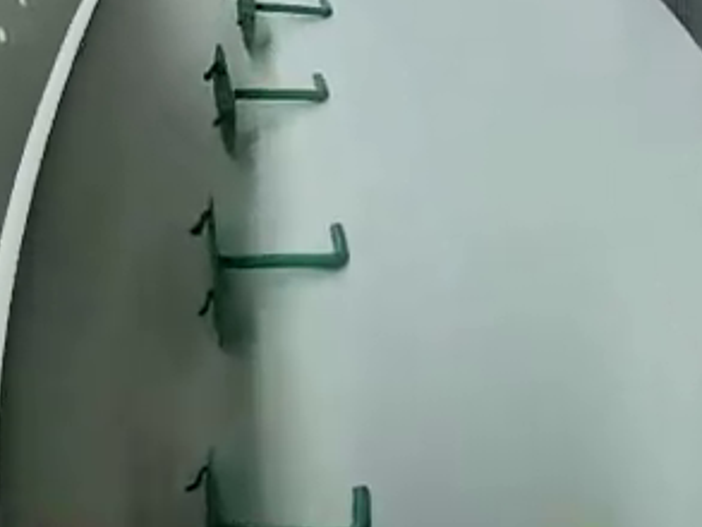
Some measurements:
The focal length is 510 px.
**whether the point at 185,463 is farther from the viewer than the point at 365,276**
no

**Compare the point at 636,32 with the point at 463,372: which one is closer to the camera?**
the point at 463,372

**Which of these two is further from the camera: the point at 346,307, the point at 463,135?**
the point at 463,135

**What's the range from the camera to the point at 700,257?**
about 0.165 m

